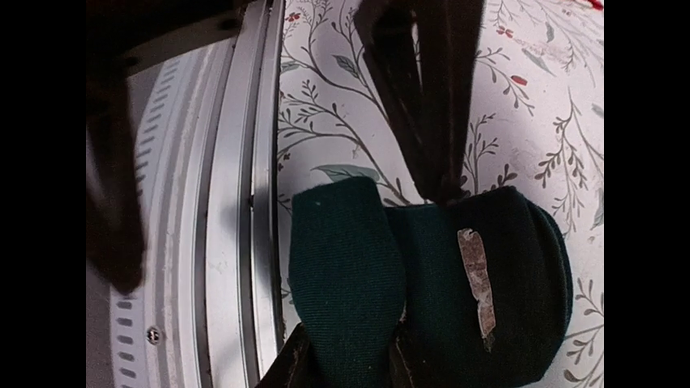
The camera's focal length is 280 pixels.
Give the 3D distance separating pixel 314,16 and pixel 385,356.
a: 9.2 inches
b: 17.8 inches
a: 9.2 inches
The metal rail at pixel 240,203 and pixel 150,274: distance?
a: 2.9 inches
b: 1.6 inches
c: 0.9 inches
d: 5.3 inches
a: 2.9 inches
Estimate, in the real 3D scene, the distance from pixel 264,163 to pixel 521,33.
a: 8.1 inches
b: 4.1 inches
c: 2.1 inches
a: 8.1 inches
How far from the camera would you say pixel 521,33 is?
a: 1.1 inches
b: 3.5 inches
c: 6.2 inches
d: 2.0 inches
c: 6.2 inches
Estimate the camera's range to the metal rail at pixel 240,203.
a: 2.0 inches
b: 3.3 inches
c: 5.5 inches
c: 5.5 inches
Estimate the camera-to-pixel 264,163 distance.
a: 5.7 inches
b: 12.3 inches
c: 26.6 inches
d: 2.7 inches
a: 5.7 inches
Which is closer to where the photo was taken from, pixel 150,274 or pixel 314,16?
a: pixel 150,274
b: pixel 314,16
a: pixel 150,274
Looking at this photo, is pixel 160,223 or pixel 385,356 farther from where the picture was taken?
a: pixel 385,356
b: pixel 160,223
b: pixel 160,223
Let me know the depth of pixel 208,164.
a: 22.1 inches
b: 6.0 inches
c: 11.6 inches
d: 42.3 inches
b: 6.0 inches
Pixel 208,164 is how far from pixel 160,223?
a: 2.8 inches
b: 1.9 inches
b: 1.9 inches
